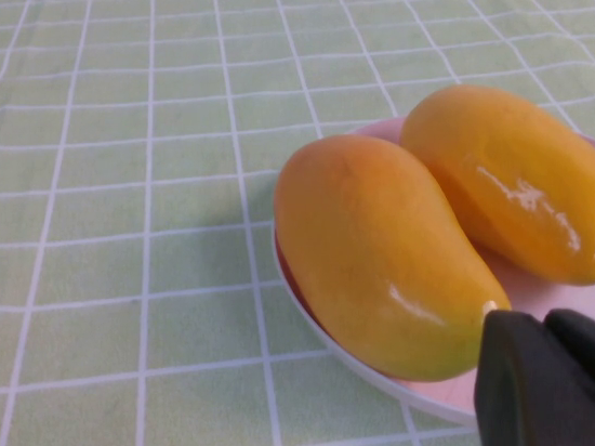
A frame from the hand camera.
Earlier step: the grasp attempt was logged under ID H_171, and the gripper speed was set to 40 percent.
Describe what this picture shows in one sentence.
Two yellow-orange mangoes sit in a pink dish on a green surface with a white grid, with part of a dark gripper at the lower right.

Let me know the depth of the nearer-to-gripper fruit located at column 378, row 250. Use cm. Answer in a sentence.
The camera is 21 cm from the nearer-to-gripper fruit located at column 378, row 250.

I need the actual distance from the nearer-to-gripper fruit located at column 378, row 250 to the spot at pixel column 347, row 149, not the on-screen one. Use cm. Tell me briefly.
Looks like 5 cm.

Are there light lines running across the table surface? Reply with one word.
Yes

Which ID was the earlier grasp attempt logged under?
H_171

What's the depth of the spot at pixel column 347, row 149 in this frame? Use cm. Tell me briefly.
About 25 cm.

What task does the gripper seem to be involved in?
It seems to be picking up fruit from a plate or placing it there.

